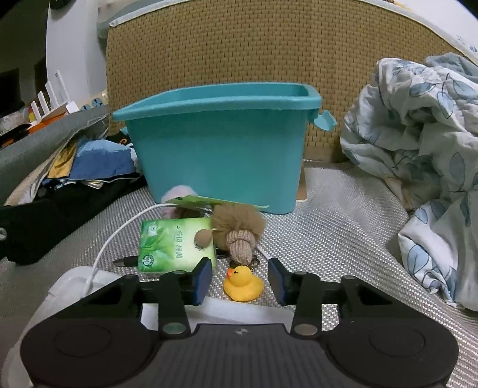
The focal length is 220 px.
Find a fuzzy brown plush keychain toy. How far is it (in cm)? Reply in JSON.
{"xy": [239, 230], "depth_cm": 20.7}
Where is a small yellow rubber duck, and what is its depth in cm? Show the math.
Pixel: (243, 282)
Edge pixels: (227, 272), (256, 299)
Size in pixels = sqrt((256 - 227)^2 + (299 - 272)^2) = 40 px
Real size: about 3.5 cm
Depth = focal length * real size / size in pixels = 220 * 3.5 / 40 = 19.2 cm
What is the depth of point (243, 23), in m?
0.366
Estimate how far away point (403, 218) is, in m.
0.242
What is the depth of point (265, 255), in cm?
23.2
